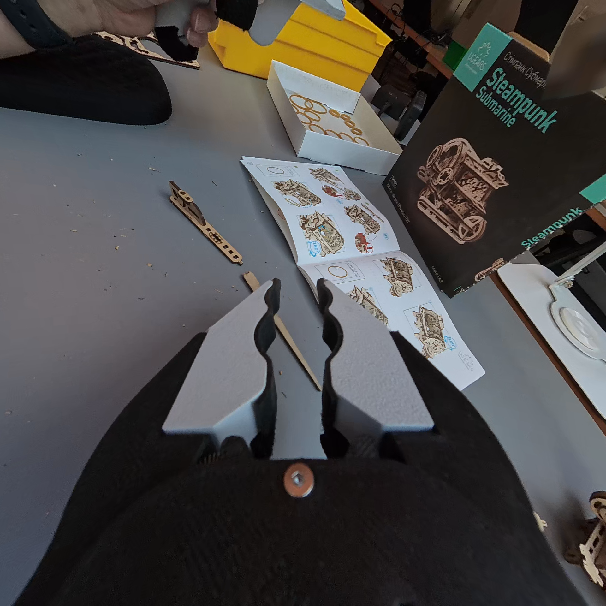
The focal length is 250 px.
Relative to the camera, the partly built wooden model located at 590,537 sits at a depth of 6.7 inches.
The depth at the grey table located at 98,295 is 6.1 inches.
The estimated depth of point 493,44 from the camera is 9.1 inches.
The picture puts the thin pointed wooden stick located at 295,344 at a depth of 7.2 inches.
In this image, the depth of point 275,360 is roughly 6.9 inches.
